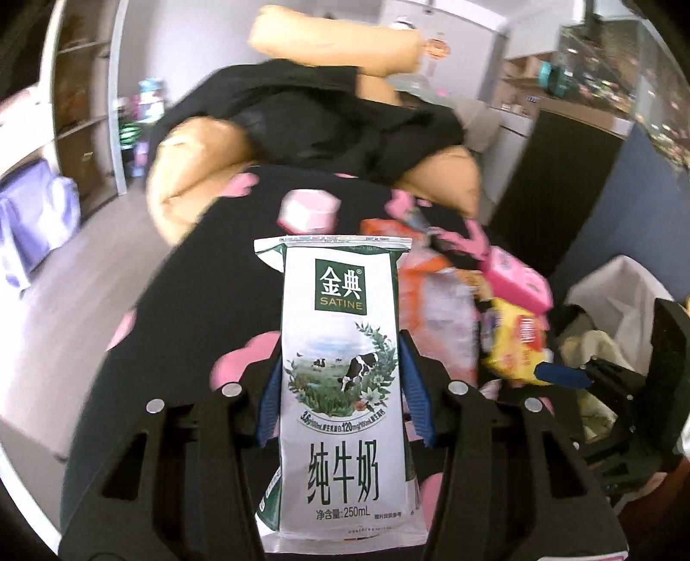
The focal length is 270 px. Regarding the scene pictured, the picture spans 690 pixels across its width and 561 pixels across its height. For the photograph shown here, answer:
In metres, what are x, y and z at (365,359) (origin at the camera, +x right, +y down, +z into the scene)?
(0.010, 0.034, 0.105)

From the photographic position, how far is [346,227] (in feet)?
1.19

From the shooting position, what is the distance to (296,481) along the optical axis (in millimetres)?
77

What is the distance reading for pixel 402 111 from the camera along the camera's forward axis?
572 millimetres

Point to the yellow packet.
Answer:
(517, 340)

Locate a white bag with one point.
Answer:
(612, 311)

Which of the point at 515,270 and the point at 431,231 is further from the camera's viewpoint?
the point at 431,231

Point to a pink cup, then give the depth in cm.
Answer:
(308, 209), 30.7 cm

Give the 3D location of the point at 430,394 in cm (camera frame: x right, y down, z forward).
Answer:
(2.9, 3.9, 7.8)

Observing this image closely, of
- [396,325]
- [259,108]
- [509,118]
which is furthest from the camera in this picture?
[509,118]

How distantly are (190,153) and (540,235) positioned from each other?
2.738ft

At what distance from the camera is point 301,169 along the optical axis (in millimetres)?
453

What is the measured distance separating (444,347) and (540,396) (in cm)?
17.0

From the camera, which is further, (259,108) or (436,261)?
(259,108)

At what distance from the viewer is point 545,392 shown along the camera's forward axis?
0.755ft

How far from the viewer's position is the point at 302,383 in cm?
9.7

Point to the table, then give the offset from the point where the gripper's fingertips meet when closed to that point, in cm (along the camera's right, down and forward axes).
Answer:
(208,288), offset (-12.6, -2.3, 9.7)

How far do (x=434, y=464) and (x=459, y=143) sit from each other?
2.044ft

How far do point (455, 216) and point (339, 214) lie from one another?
0.880ft

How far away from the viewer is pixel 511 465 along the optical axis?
0.05 m

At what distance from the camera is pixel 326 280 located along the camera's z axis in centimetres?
12.0
